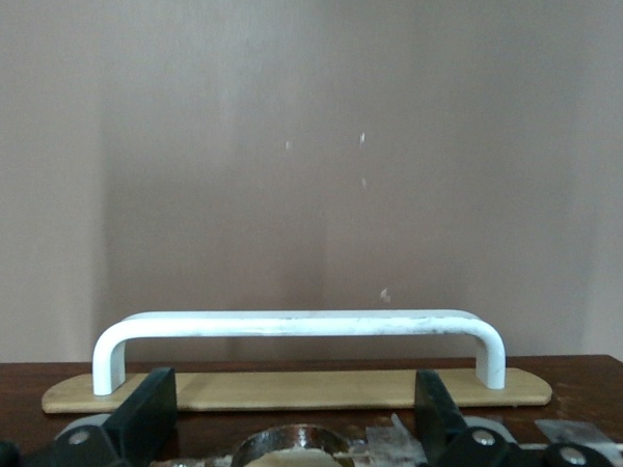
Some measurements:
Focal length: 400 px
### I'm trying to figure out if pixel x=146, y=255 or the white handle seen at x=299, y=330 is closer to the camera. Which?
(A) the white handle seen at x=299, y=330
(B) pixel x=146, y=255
A

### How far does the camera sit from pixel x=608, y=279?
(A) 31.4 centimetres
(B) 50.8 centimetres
A

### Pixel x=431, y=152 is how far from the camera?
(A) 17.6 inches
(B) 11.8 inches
B

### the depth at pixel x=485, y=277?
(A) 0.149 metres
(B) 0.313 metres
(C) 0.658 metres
B

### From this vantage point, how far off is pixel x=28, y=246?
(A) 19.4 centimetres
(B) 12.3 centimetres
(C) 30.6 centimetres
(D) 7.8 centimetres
C

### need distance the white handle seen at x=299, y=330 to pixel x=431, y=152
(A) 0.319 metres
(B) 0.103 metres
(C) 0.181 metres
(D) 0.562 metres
C

